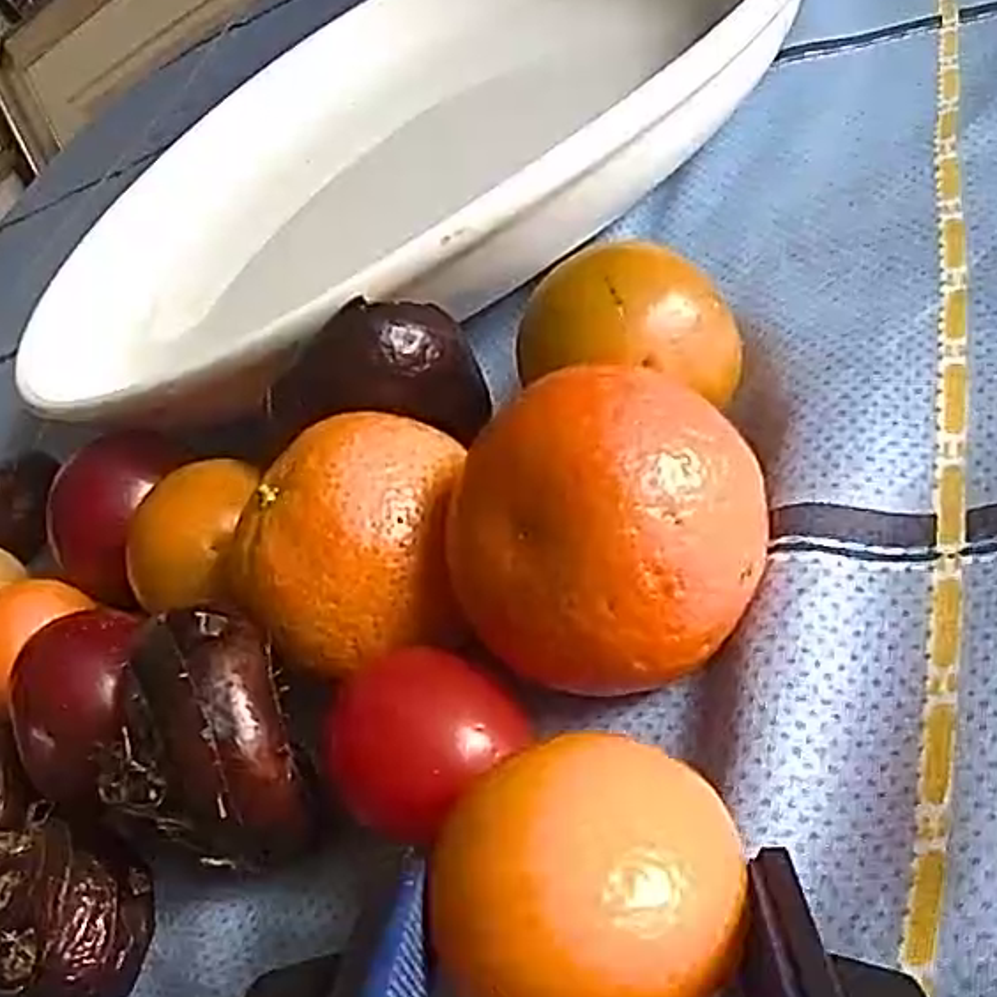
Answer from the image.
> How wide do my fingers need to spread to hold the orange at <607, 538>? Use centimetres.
4.3 cm
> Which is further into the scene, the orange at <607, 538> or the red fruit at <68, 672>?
the red fruit
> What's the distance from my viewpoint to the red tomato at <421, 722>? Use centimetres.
14.5 cm
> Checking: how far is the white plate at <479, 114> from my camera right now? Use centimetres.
31.0 cm
